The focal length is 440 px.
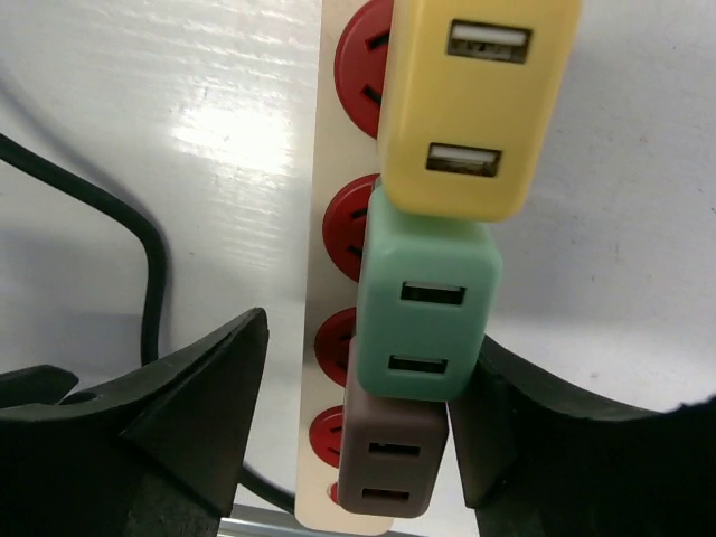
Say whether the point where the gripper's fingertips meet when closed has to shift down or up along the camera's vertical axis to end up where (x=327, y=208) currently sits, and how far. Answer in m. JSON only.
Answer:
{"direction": "up", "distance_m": 0.035}

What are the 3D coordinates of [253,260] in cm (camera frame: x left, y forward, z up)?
(4.4, 17.0, 0.2)

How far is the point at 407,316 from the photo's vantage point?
0.089 meters

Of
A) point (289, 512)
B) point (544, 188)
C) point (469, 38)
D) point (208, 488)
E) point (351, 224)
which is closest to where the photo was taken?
point (469, 38)

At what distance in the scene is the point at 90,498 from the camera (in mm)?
62

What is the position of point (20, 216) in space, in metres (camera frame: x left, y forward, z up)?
(0.132, 0.166, 0.019)

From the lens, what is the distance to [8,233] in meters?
0.170

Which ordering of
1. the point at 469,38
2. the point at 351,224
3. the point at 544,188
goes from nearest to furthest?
the point at 469,38 → the point at 351,224 → the point at 544,188

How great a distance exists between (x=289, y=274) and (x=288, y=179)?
1.52 inches

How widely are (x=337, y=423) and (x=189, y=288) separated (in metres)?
0.080

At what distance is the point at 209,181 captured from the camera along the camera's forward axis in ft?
0.509

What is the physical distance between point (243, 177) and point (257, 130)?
1.8 centimetres

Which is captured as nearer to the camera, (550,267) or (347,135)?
(347,135)

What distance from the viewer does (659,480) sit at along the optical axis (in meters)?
0.041

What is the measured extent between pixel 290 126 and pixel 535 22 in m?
0.097

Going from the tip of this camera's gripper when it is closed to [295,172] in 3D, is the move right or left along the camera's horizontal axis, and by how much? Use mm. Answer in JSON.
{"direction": "left", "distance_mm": 19}

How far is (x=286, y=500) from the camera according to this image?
0.779 ft

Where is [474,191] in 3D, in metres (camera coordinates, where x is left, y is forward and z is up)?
(-0.018, 0.075, 0.013)

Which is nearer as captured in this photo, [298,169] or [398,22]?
[398,22]

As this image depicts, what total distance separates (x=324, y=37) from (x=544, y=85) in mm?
61

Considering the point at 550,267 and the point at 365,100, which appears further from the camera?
the point at 550,267

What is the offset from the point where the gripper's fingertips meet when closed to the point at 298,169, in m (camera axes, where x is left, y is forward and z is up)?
(0.018, 0.002, 0.052)

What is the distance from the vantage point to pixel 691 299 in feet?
0.554

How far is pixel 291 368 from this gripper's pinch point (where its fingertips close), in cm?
6.1

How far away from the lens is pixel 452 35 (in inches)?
2.54

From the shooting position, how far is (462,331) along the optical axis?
9.0 centimetres
